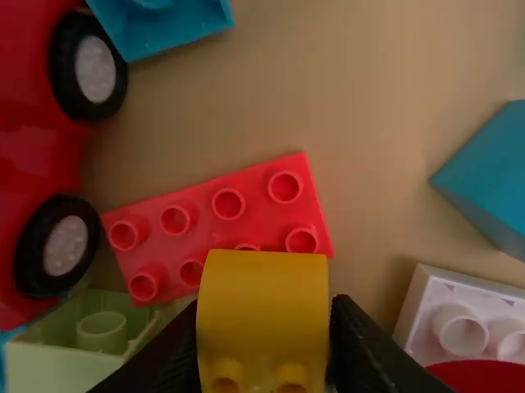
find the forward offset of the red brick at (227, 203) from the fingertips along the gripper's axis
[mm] 10 mm from the fingertips.
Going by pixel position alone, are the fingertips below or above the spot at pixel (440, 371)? The fingertips appear above the spot at pixel (440, 371) in the photo.
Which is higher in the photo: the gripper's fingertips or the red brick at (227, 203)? In the photo, the red brick at (227, 203) appears higher than the gripper's fingertips.
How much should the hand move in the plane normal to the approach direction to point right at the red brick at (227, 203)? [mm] The in-plane displacement from the gripper axis to the red brick at (227, 203) amounts to 12 mm to the left and 32 mm up.
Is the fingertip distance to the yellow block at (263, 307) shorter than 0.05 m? yep
